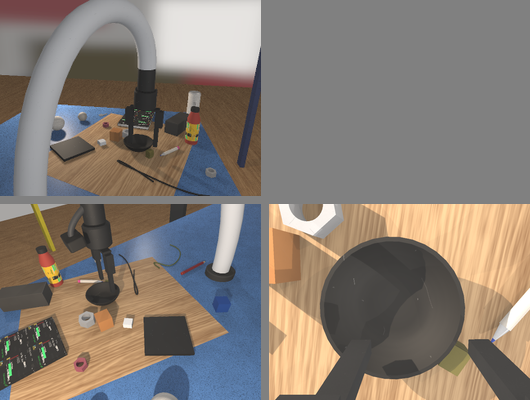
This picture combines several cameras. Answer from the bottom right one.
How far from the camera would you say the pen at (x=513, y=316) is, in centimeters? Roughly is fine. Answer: 17 cm from the camera.
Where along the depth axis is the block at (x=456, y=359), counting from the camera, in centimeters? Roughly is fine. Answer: It's roughly 16 cm from the lens.
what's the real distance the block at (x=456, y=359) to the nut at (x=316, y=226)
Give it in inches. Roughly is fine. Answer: Just about 6 in.
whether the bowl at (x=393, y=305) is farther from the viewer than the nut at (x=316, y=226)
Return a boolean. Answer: True
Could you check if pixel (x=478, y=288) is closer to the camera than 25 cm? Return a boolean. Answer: True
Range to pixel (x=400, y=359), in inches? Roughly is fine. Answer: Maybe 7 in.
